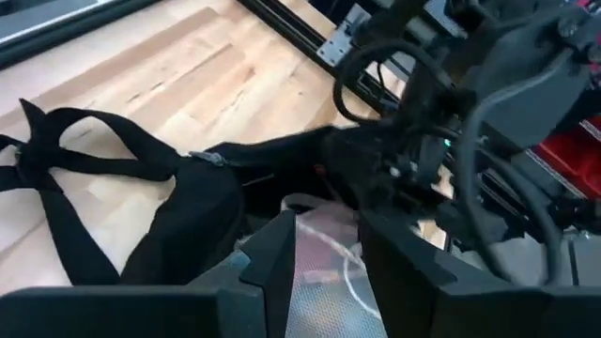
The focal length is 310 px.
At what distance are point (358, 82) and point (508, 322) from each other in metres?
0.714

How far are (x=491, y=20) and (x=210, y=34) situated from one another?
515 mm

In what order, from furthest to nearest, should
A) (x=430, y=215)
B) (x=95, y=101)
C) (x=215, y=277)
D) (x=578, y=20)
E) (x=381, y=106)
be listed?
(x=381, y=106) → (x=95, y=101) → (x=430, y=215) → (x=578, y=20) → (x=215, y=277)

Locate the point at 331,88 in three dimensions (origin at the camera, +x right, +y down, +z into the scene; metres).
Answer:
(0.062, -0.185, 0.680)

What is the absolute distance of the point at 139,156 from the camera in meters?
0.413

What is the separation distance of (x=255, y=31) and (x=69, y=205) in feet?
1.591

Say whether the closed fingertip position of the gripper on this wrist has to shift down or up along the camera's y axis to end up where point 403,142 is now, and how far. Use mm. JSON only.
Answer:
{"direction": "up", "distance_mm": 43}

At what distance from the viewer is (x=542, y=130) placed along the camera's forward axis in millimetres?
184

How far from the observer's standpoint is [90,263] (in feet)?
1.113

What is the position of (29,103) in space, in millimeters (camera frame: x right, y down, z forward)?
(-314, -78, 345)

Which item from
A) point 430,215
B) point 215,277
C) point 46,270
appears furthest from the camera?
point 46,270

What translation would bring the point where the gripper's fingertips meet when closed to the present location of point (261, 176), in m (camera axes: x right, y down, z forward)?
(-0.070, -0.012, 0.327)

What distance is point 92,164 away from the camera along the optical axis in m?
0.388

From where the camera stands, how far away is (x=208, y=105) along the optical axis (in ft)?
1.682

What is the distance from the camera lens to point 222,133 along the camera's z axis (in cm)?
49.9

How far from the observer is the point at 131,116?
1.456 ft

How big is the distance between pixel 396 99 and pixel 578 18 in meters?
0.579

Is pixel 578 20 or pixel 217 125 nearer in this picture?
pixel 578 20

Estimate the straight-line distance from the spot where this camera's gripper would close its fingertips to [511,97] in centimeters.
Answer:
14.5

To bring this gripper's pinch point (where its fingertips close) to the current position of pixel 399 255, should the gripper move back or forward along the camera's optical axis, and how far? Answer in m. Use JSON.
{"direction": "back", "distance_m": 0.035}

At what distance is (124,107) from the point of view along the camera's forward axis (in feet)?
1.460

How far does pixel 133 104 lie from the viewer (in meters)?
0.453

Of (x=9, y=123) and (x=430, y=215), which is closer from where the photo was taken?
(x=430, y=215)

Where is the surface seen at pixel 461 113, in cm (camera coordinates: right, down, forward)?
(10.6, -3.9, 20.3)

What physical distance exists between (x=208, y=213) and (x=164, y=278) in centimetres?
9.1

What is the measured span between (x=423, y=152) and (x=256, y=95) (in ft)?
1.280

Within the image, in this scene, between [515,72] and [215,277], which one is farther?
[515,72]
